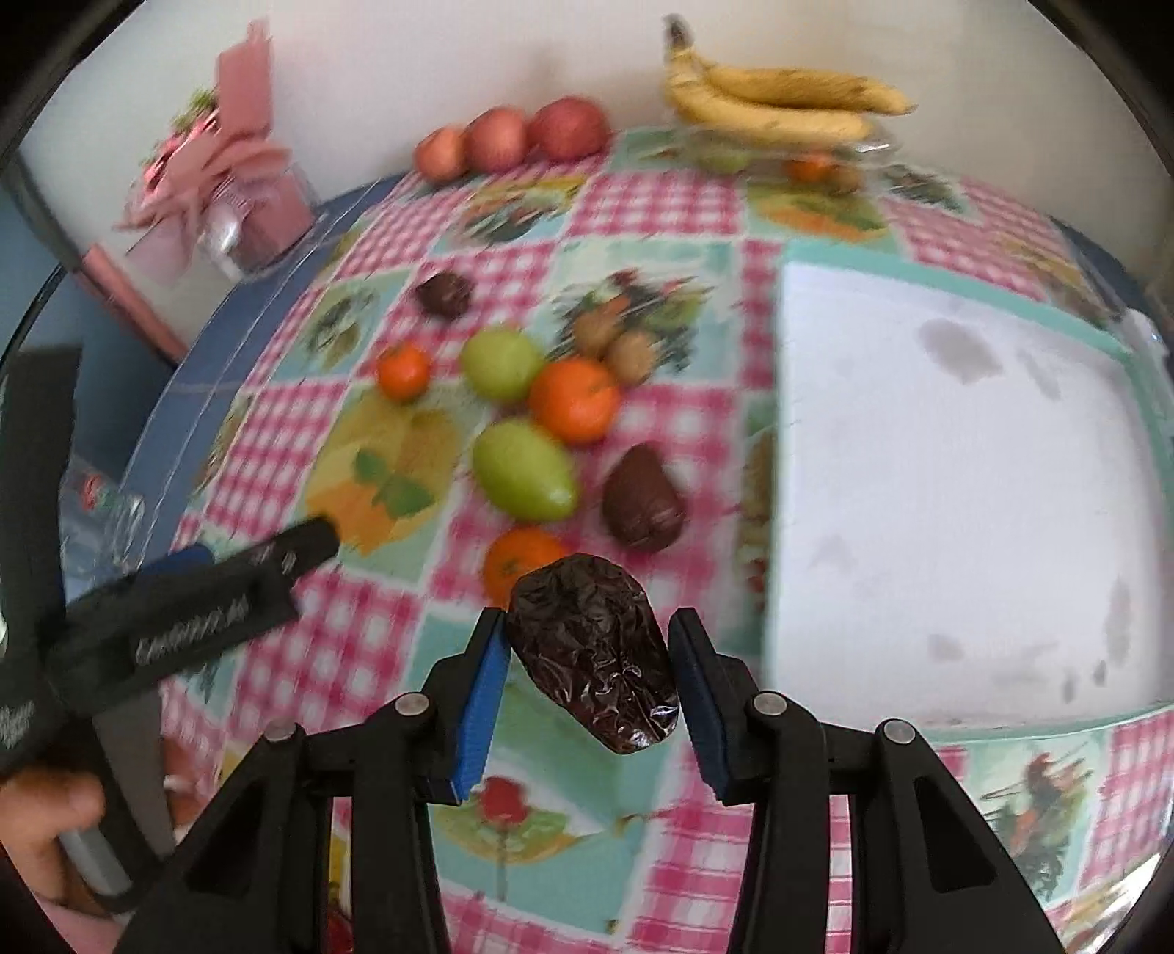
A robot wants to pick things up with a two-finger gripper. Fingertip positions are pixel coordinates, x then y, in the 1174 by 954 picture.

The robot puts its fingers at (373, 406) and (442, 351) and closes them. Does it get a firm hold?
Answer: Yes

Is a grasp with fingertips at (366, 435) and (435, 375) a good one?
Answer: No

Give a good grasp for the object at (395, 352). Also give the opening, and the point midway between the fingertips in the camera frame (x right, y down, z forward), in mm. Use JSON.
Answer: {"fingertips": [[369, 407], [452, 356]], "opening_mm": 59, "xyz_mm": [-103, -72, 244]}

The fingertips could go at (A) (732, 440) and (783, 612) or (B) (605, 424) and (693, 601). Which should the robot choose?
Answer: B

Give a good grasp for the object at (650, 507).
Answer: [[580, 514], [708, 492]]

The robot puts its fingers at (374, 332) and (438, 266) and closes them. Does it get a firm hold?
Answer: No

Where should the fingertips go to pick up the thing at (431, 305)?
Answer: [[407, 313], [489, 291]]

